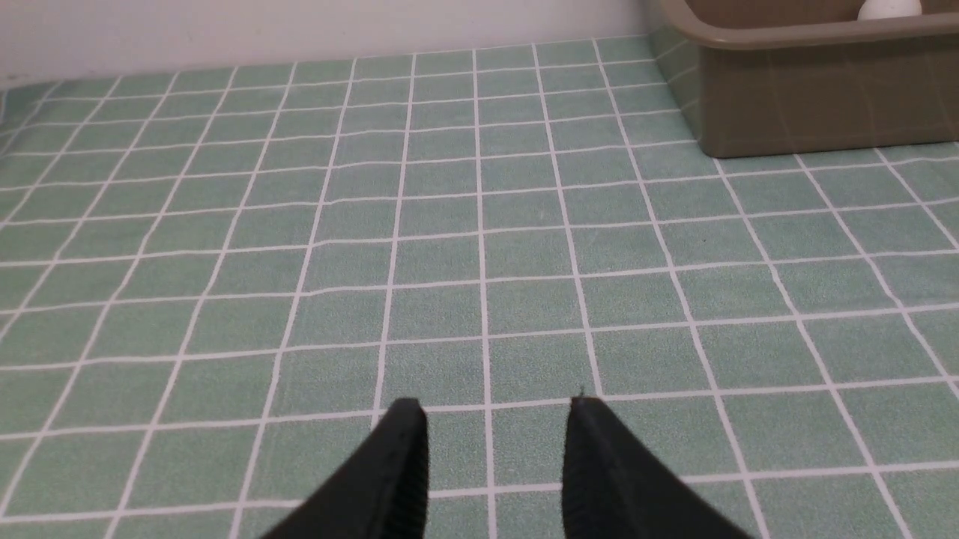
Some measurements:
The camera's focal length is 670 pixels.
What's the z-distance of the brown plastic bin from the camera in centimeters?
35.8 centimetres
